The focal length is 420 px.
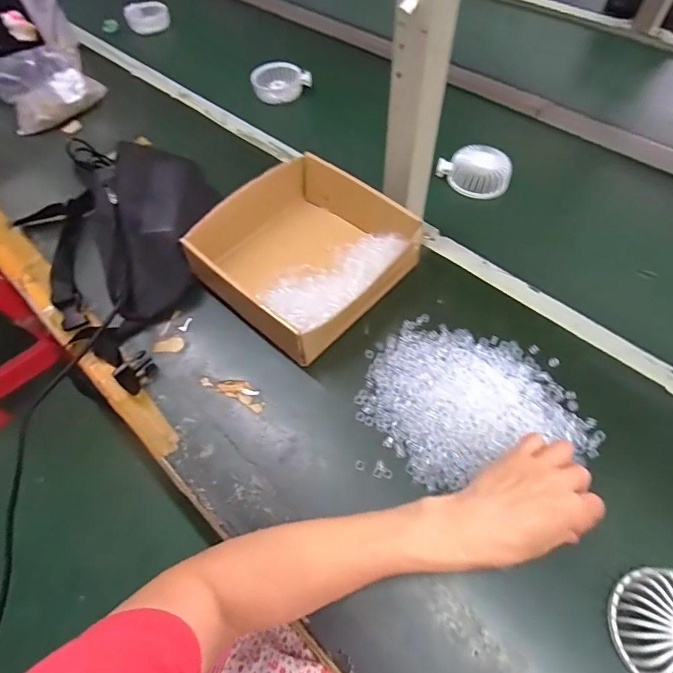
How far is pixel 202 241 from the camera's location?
0.503 metres

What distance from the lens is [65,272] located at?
0.551 meters

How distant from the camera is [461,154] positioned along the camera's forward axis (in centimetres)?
65.1

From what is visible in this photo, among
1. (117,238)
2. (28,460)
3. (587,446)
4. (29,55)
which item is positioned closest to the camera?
(587,446)

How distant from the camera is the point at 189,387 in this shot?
18.11 inches

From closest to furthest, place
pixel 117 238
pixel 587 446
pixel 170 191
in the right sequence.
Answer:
pixel 587 446
pixel 117 238
pixel 170 191

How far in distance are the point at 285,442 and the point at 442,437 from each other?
154 millimetres

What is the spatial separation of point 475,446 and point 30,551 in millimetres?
1078

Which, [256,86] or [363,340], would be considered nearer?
[363,340]

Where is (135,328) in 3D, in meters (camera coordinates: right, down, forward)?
(-0.238, -0.008, 0.503)

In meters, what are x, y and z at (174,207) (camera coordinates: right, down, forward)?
(-0.206, -0.163, 0.547)

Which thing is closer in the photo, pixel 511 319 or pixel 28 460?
pixel 511 319

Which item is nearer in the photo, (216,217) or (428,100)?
(428,100)

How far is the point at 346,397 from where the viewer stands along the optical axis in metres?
0.444

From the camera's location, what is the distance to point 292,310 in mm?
462

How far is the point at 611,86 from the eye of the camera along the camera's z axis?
3.416ft

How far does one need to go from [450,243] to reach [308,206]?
0.195 m

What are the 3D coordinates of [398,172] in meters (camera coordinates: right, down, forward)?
(0.074, -0.193, 0.511)

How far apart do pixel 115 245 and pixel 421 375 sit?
1.246 ft

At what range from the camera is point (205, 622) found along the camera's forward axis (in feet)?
0.949

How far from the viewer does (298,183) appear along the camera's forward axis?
56.9cm

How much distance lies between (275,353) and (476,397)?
219mm

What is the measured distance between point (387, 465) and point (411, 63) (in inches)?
15.20
